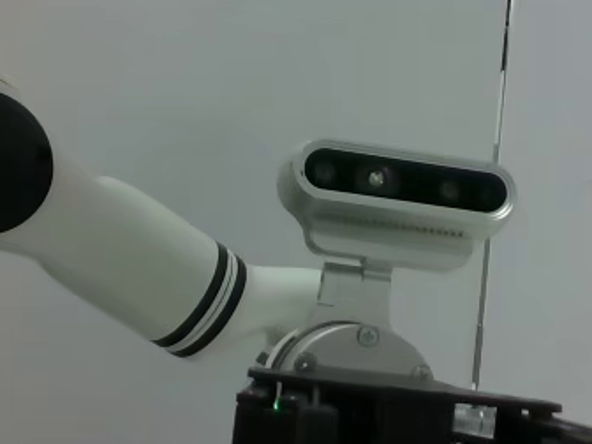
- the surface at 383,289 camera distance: 18.6 inches
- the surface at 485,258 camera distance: 30.6 inches
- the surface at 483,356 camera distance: 30.6 inches
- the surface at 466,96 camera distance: 30.6 inches
